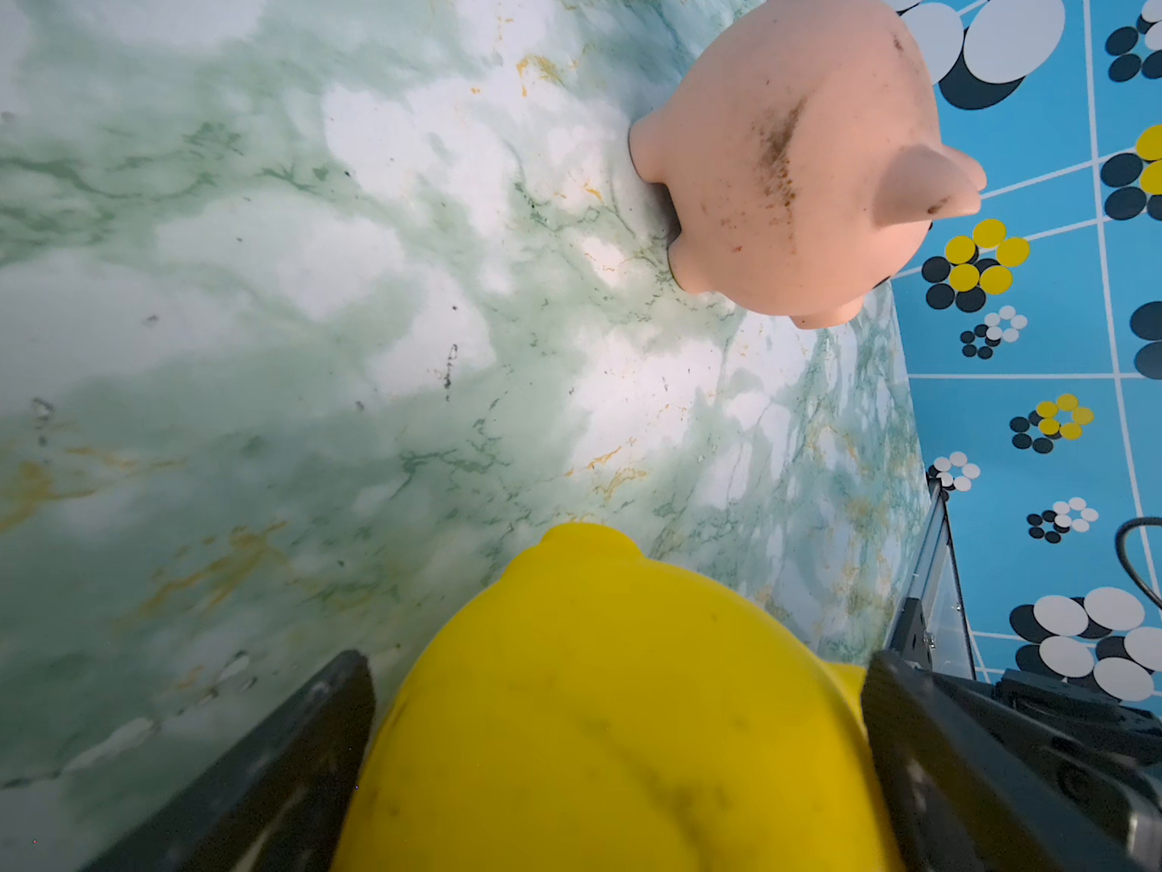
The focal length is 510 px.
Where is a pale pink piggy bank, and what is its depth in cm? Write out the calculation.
Pixel: (806, 166)
Edge pixels: (704, 51), (892, 273)
Size in the image = √((892 - 704)² + (273 - 51)²) = 291 px
True size ≈ 10.2 cm
Distance = focal length × true size / size in the image = 510 × 10.2 / 291 = 17.9 cm
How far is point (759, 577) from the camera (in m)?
0.25
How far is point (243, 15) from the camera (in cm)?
10.4
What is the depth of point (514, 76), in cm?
15.9
